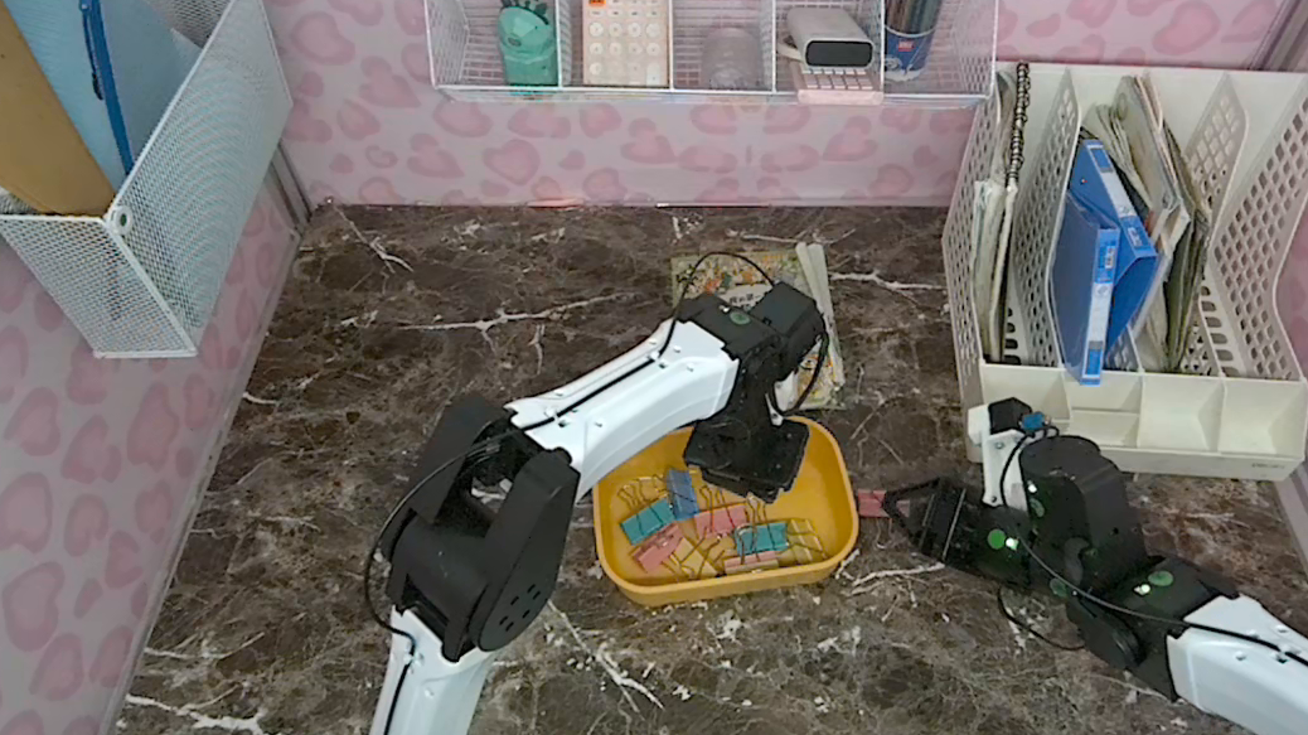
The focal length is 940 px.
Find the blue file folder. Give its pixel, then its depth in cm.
(1103, 267), 88.3 cm
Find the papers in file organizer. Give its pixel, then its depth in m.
(1130, 133), 0.968 m
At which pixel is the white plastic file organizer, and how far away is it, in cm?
(1119, 271), 88.5 cm
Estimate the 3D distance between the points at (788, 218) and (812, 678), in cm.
58.0
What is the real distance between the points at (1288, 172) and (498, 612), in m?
0.922
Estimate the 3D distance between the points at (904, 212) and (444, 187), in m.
0.605
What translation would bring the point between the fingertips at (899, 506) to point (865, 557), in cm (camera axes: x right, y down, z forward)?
-1.7, 6.9, 7.6
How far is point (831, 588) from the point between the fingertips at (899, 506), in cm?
12.0
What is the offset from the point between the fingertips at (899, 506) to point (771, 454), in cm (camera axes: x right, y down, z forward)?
-11.7, -5.1, -2.3
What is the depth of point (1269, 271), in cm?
102.5
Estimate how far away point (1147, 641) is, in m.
0.603
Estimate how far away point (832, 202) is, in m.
1.254
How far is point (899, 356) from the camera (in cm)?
107.9
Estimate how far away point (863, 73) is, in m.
0.926
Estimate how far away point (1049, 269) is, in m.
1.028
